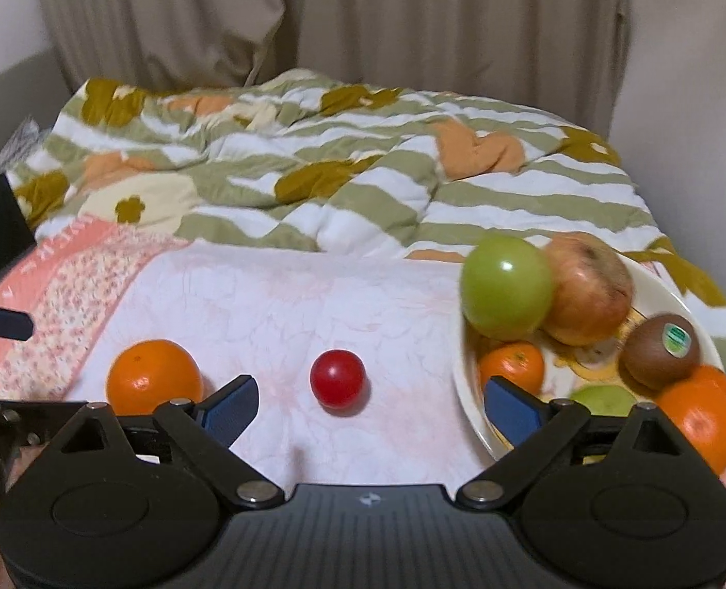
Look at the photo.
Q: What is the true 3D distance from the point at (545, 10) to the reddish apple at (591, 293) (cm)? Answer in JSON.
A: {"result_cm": 125.4}
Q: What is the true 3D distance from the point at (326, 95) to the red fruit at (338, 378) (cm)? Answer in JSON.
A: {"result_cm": 98.7}
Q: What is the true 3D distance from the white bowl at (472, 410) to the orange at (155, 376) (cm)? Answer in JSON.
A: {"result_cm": 16.1}
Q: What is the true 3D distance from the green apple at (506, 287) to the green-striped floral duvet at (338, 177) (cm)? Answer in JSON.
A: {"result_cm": 53.5}
